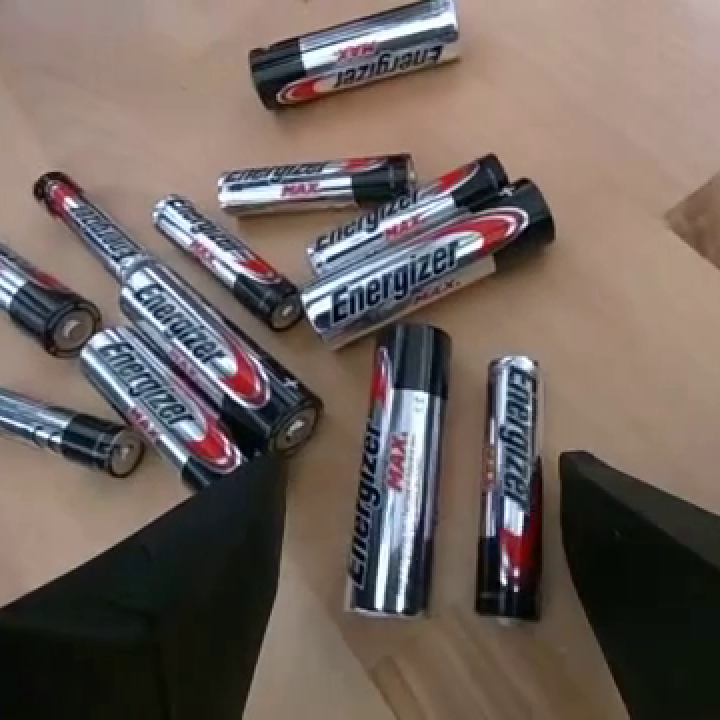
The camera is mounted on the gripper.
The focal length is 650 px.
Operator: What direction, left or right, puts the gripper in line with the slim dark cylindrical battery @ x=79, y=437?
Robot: left
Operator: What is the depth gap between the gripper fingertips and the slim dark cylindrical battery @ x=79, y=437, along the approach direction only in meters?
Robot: 0.018 m
